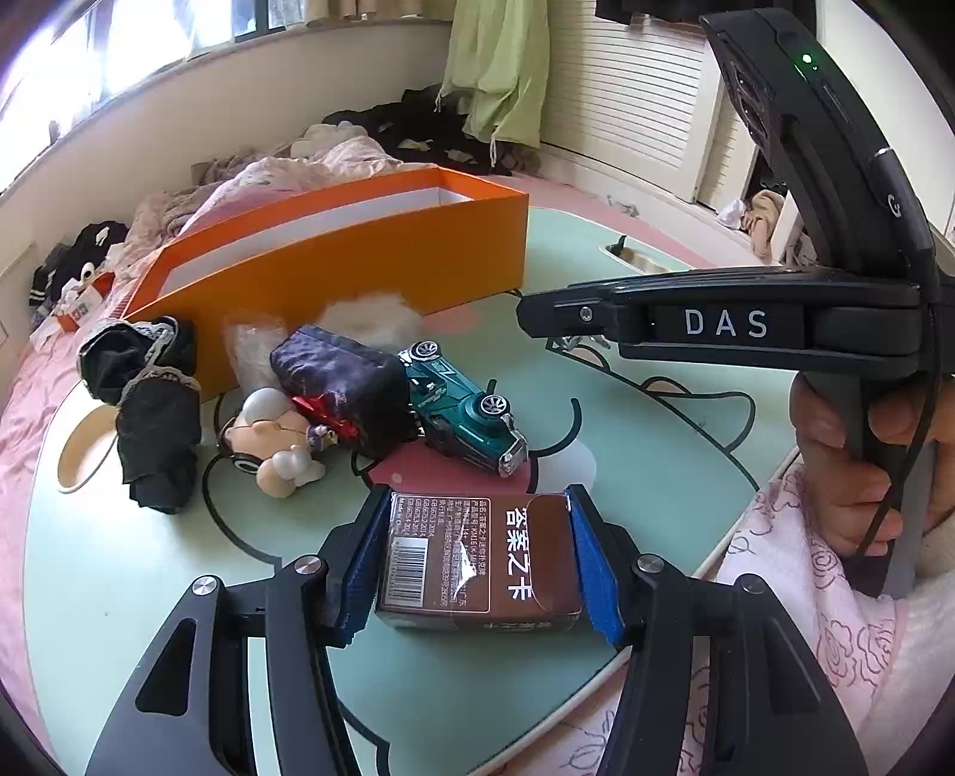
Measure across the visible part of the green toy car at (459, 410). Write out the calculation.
Real span ≈ 2.8 cm
Edge pixels: (424, 426), (496, 394)
Apparent span = √((496 − 424)² + (426 − 394)²) = 79 px
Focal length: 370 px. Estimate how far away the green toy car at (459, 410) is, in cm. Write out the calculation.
Distance from the camera = focal length × real span / apparent span = 370 × 2.8 / 79 = 13.1 cm
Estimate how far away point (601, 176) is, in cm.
84.9
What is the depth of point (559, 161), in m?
0.940
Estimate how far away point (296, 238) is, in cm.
24.5
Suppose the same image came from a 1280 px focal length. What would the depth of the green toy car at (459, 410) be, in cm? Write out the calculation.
Distance from the camera = focal length × real span / apparent span = 1280 × 2.8 / 79 = 45.4 cm
